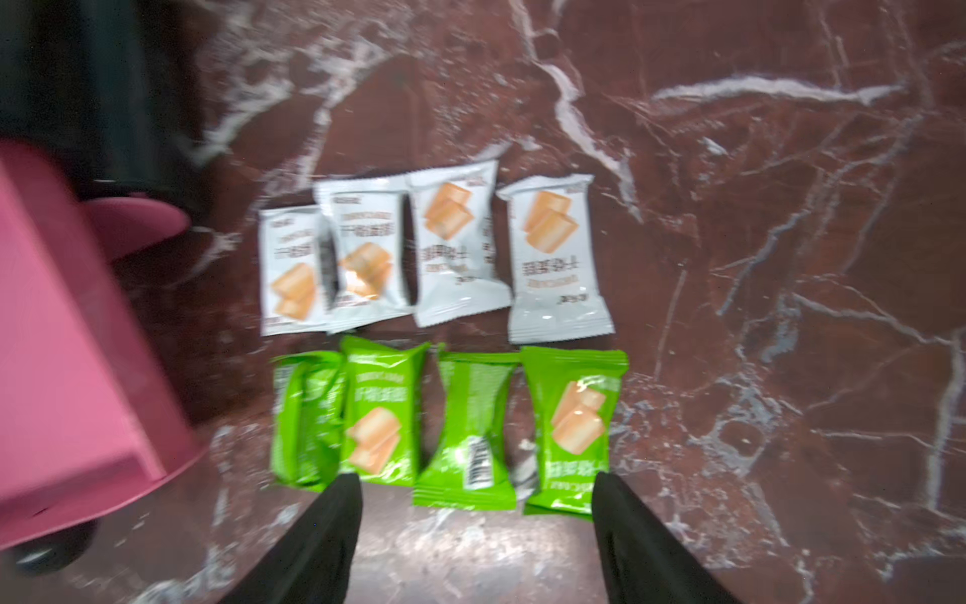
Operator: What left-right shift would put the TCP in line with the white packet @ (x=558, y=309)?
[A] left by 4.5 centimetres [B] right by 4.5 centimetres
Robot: [B] right by 4.5 centimetres
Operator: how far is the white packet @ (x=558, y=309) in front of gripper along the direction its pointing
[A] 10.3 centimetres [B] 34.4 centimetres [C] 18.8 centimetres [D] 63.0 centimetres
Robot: [A] 10.3 centimetres
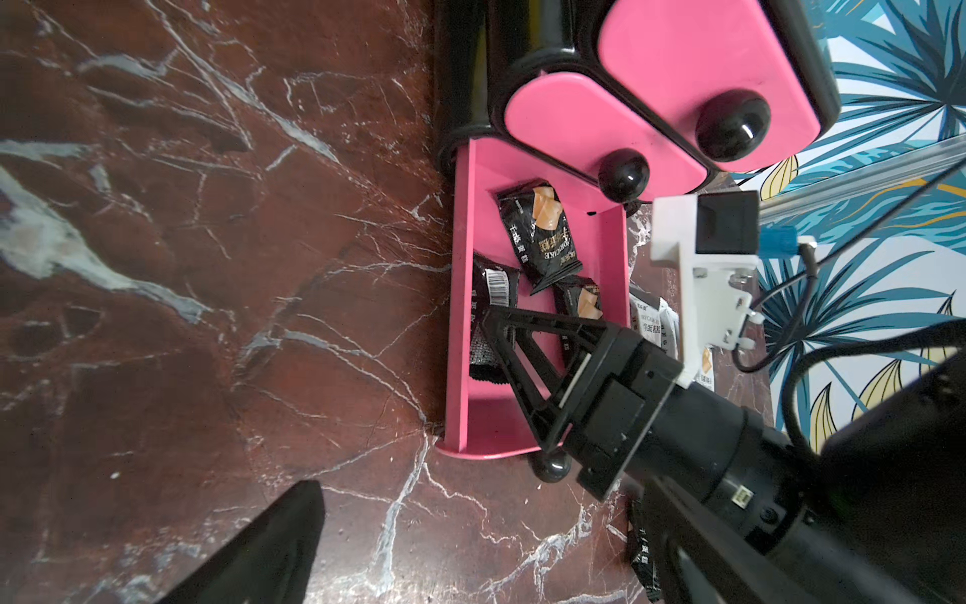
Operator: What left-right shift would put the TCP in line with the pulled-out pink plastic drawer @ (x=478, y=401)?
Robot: Left by 0.2 centimetres.
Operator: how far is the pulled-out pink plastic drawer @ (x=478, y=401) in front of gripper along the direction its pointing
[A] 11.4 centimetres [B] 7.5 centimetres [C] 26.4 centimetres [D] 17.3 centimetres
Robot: [A] 11.4 centimetres
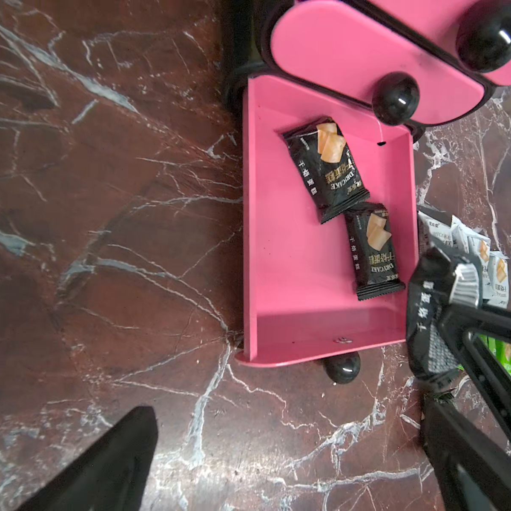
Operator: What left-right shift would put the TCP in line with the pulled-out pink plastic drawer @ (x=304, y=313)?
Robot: Right by 1.2 centimetres.
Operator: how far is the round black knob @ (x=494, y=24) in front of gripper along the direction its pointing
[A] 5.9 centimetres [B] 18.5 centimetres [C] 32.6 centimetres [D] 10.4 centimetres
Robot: [D] 10.4 centimetres
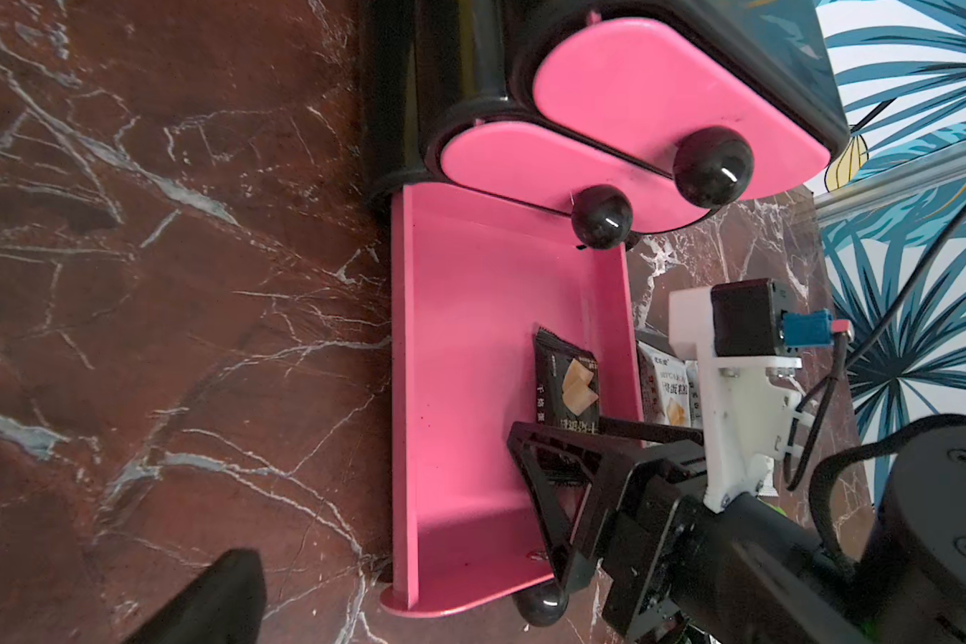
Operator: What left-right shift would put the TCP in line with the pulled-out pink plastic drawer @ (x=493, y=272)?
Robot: Right by 0.3 centimetres.
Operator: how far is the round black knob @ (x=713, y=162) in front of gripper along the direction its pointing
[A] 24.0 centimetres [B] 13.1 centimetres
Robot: [B] 13.1 centimetres
